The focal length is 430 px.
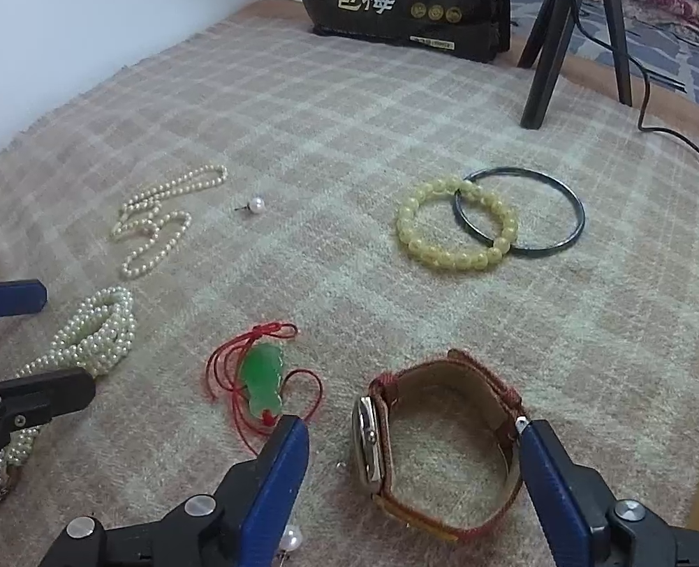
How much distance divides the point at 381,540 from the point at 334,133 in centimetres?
24.4

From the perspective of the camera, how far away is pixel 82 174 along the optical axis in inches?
11.34

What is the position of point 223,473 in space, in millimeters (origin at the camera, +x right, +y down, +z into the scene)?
(-46, 66, 137)

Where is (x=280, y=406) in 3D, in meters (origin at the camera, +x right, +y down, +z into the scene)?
(-0.026, 0.044, 0.150)

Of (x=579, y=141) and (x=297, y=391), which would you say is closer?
(x=297, y=391)

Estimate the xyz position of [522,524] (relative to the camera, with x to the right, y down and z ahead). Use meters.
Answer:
(0.054, 0.077, 0.114)

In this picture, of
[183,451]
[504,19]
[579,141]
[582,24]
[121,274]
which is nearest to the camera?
[183,451]

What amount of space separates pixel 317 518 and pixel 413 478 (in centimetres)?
3.5

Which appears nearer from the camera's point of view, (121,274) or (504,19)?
(121,274)

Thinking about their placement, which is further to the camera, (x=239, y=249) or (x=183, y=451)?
(x=239, y=249)

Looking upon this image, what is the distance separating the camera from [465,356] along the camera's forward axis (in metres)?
0.137

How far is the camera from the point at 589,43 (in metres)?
0.494

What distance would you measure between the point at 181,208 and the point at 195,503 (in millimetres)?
199

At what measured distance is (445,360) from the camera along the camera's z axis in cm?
13.6

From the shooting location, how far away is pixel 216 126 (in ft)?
0.997

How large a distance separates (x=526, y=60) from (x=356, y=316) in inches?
13.86

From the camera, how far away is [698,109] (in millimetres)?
316

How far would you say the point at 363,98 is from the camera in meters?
0.313

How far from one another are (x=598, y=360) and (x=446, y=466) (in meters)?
0.076

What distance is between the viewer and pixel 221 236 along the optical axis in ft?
0.717

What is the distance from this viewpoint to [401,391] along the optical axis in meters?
0.140

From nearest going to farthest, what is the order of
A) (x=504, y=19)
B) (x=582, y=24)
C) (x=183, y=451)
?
(x=183, y=451)
(x=504, y=19)
(x=582, y=24)

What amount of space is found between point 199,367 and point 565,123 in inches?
11.63
